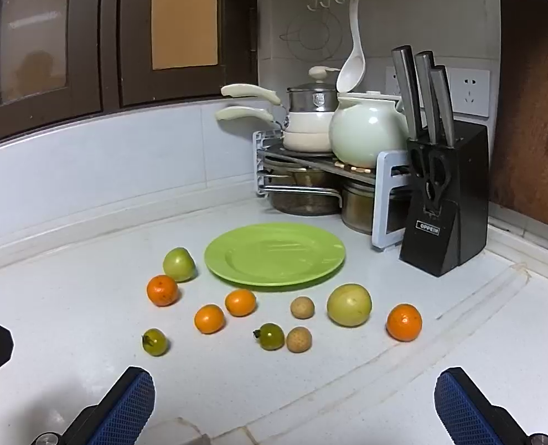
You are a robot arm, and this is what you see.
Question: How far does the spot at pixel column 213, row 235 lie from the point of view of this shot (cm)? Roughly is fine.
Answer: 65 centimeters

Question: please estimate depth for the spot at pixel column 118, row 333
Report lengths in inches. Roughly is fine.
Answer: 15 inches

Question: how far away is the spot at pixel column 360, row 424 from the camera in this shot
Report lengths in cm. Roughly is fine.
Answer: 25 centimeters

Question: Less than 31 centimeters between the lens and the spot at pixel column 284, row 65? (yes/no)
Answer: No

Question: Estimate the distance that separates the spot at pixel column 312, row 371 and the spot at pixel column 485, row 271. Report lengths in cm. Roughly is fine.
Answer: 36 centimeters

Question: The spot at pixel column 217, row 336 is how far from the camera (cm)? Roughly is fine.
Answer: 37 centimeters

